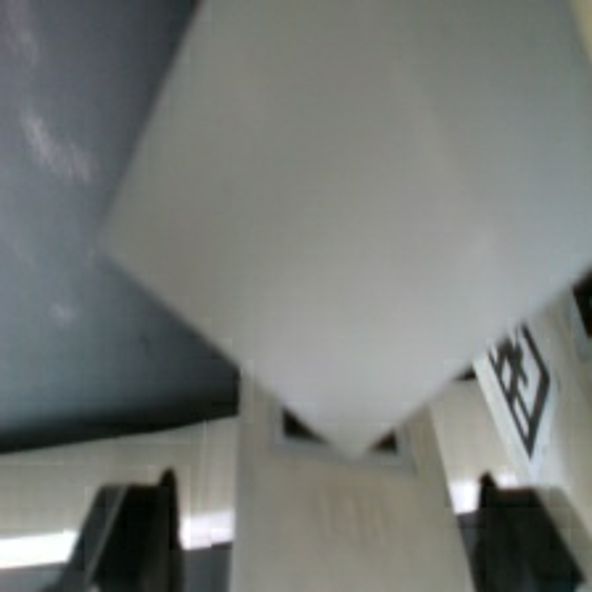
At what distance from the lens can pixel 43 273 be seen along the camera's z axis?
17.7cm

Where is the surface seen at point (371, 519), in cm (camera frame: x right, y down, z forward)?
(1.1, 2.1, 6.7)

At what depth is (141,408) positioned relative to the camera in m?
0.222

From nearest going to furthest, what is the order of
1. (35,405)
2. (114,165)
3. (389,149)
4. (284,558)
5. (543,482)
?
(389,149)
(284,558)
(543,482)
(114,165)
(35,405)

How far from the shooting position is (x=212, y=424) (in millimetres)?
227

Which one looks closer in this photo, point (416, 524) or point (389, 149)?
point (389, 149)

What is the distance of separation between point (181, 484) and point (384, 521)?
6.71 inches

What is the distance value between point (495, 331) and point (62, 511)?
0.241 meters

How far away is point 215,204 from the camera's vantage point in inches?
1.53

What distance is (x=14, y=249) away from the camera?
171mm

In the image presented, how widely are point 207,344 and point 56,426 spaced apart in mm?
98

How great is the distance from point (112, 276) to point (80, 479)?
0.089 m

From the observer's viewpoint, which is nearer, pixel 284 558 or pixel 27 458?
pixel 284 558

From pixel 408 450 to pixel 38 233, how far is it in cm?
15.6

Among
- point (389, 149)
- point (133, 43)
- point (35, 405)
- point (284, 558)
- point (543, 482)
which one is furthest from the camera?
point (35, 405)

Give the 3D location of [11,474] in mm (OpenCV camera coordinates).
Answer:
(-164, 59, 238)

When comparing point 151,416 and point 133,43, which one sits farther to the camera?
point 151,416

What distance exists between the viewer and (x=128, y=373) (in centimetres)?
20.9

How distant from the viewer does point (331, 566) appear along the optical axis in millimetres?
61

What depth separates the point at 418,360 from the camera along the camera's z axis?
0.047m

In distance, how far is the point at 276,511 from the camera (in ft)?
0.209

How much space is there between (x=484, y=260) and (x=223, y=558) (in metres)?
0.301

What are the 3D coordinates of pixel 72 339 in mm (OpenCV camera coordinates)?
(-107, 13, 197)
